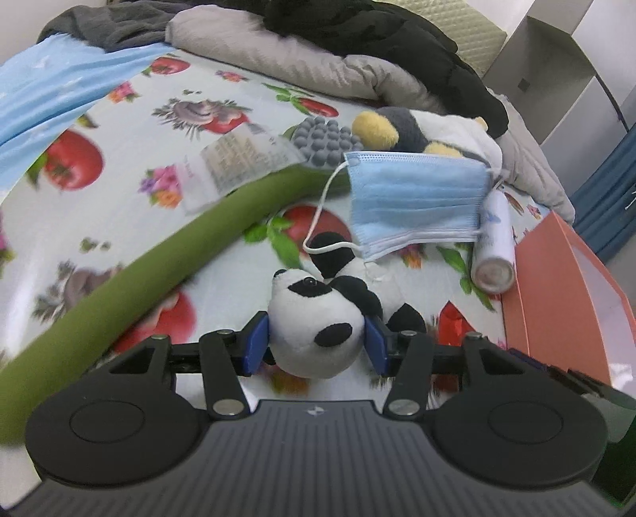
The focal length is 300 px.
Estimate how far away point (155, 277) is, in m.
0.170
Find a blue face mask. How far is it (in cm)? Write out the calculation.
Location: (407, 198)
Endpoints: (395, 250), (400, 152)
Apparent size = sqrt((400 - 395)^2 + (250 - 152)^2) = 98 px
True size: about 8.6 cm
Depth = focal length * true size / apparent size = 300 * 8.6 / 98 = 26.3 cm
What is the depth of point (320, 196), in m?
0.311
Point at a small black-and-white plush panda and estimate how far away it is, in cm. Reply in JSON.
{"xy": [317, 327], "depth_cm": 12.8}
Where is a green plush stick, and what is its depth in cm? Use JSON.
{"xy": [76, 340], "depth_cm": 12.1}
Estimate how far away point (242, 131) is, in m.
0.267
